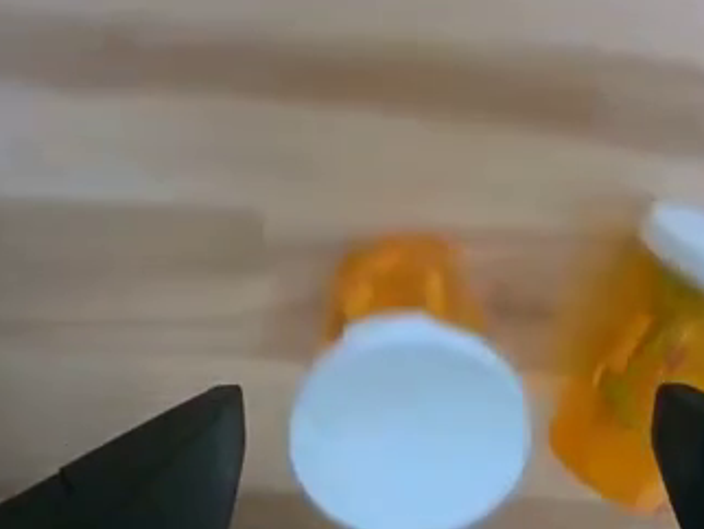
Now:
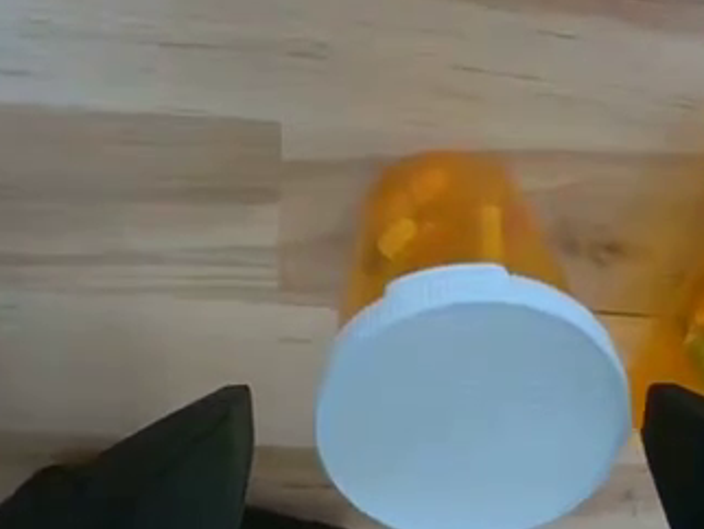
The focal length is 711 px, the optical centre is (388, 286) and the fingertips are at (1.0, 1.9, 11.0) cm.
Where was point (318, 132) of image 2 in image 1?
[295, 220]
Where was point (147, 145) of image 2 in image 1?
[154, 229]
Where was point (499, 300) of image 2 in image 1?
[425, 340]
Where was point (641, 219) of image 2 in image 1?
[552, 288]
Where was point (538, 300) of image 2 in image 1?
[454, 341]
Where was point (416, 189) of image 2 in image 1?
[374, 263]
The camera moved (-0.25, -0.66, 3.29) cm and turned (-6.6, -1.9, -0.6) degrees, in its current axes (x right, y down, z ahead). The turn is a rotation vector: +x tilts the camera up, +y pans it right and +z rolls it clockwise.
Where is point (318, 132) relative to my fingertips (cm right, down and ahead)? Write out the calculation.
In image 1: (295, 220)
Lens distortion: small
With the camera's turn undone = (295, 220) rotated by (6.6, 1.9, 0.6) degrees = (319, 136)
Shift in y = 136 - 132 = 4 px, too small to triangulate
Depth by eye ≈ 14.8 cm
Right of the camera = (x - centre x) * depth / focal length = (318 - 388) * 14.8 / 711 = -1.5 cm
Down from the camera = (y - centre y) * depth / focal length = (132 - 286) * 14.8 / 711 = -3.2 cm
Offset = (right, down, depth) - fingertips = (-1.5, -3.2, 14.8) - (1.0, 1.9, 11.0) = (-2.5, -5.1, 3.8) cm
If I closed now, would that point be between the fingertips? no
